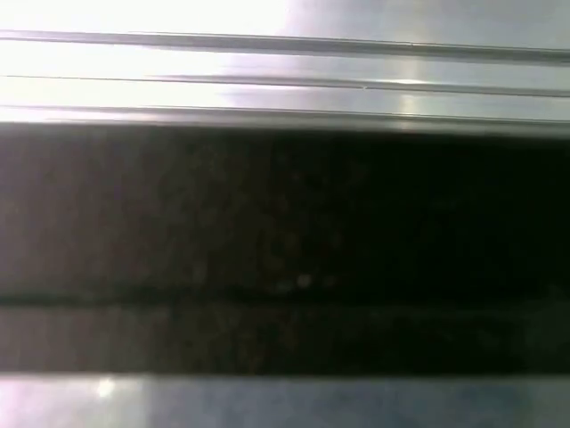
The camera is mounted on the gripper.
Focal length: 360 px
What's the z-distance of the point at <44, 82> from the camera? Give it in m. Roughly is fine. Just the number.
0.19
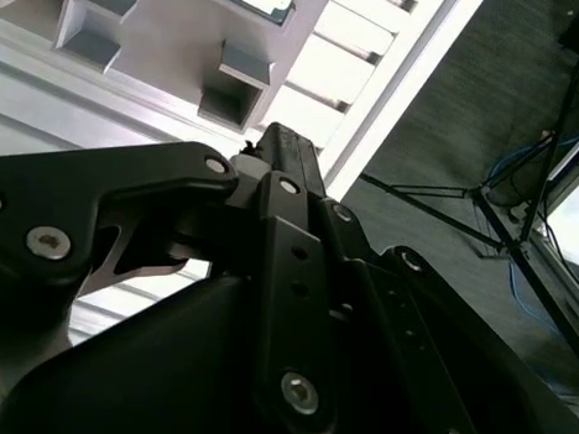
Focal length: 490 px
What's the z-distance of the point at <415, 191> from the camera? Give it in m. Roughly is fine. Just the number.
1.31
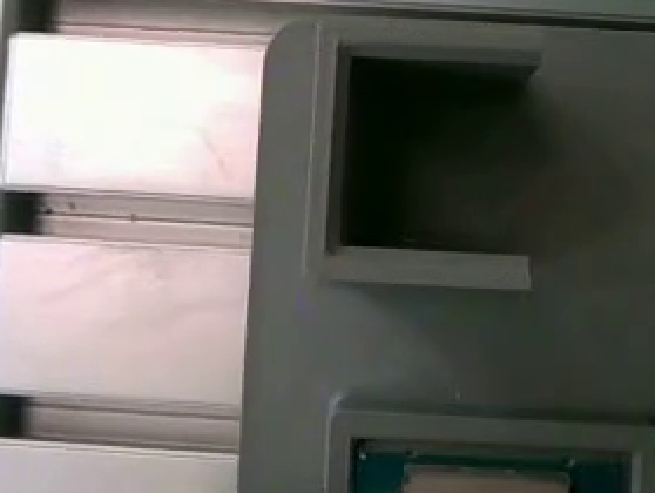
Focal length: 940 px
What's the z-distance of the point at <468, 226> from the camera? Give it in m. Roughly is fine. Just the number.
0.17
